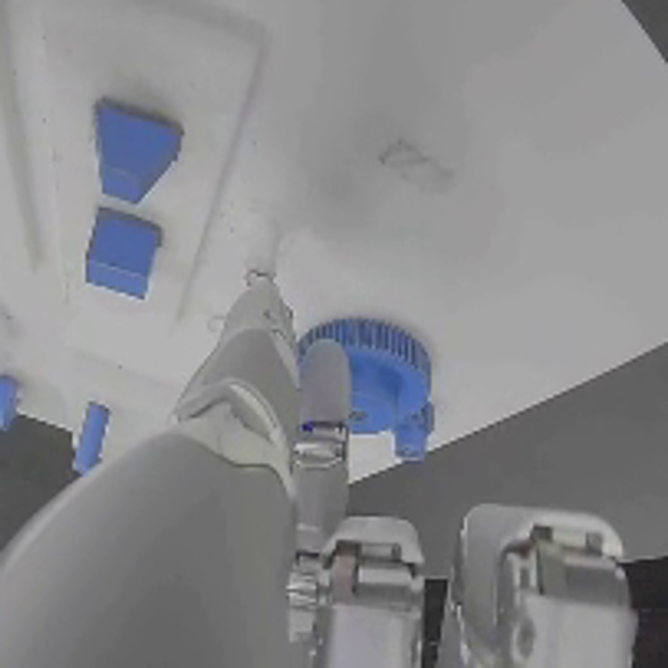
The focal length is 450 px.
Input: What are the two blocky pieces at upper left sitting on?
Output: the white board
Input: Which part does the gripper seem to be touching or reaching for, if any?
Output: A finger is right up against the blue gear, though a firm grip isn't clear.
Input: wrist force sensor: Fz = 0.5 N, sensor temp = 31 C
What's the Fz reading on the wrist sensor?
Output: 0.5 N
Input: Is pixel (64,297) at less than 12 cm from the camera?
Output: no
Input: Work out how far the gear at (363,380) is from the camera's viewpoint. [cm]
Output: 18.6
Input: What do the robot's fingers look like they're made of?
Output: grey plastic and metal
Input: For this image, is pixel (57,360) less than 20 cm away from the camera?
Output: no
